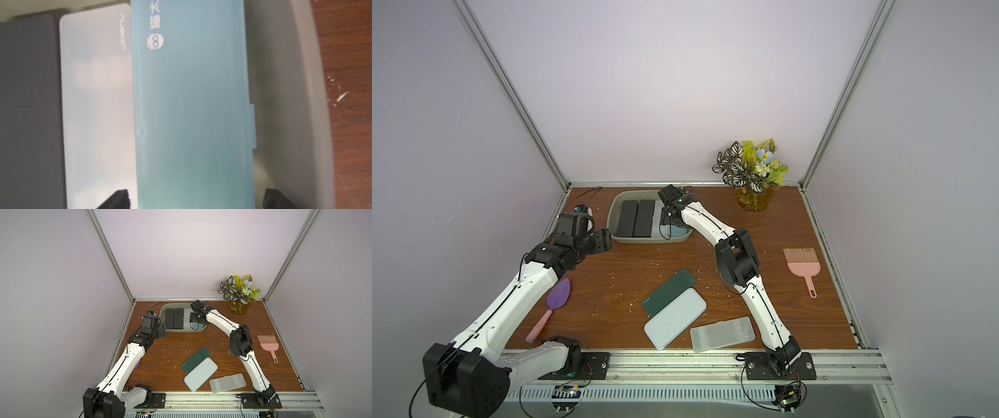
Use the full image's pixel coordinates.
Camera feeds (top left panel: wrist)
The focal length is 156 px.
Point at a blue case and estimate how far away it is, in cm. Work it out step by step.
Location: (190, 103)
Edges: (135, 112), (254, 107)
Apparent size = sqrt((254 - 135)^2 + (112 - 107)^2) = 119 px
Actual size: about 7.6 cm
Depth = focal length * actual size / apparent size = 156 * 7.6 / 119 = 10.0 cm
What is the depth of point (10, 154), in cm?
13.6
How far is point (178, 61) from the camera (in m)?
0.100
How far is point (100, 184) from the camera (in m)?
0.125
